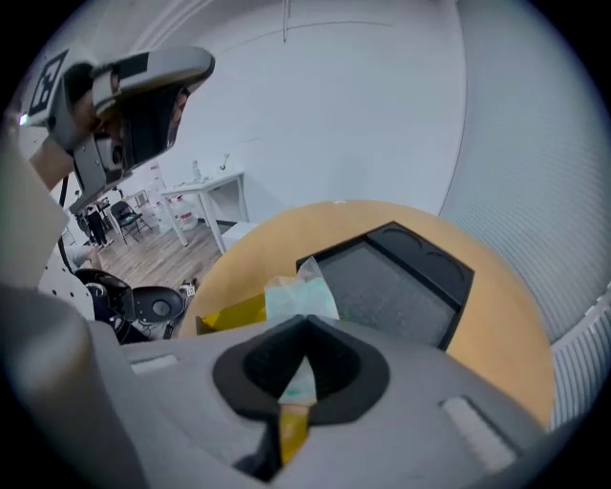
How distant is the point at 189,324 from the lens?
193 mm

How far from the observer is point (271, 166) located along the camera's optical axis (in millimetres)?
1350

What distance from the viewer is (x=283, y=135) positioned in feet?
3.741

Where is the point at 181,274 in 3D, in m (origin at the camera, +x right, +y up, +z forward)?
(-1.288, -0.315, 1.193)

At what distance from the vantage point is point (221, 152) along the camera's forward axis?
1.370m

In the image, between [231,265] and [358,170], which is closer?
[231,265]

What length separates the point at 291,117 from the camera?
103.1 cm

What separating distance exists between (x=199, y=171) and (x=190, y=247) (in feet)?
3.091

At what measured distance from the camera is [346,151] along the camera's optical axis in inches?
43.00

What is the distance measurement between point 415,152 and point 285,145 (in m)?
1.128

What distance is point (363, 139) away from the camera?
3.266 ft

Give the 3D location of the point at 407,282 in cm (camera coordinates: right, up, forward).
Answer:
(16.0, -6.1, 20.0)

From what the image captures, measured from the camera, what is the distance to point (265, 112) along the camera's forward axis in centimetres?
103.9

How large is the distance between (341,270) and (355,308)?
0.209 ft

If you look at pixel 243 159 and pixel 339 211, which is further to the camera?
pixel 243 159

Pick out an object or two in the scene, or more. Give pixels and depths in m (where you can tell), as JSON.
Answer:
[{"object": "yellow container", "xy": [229, 311], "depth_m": 0.184}, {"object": "small package", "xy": [300, 295]}, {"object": "table", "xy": [496, 333]}]

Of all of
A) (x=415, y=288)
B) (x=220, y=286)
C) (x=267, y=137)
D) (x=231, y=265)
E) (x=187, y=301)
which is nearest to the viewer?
(x=415, y=288)

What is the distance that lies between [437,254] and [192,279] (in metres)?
1.679
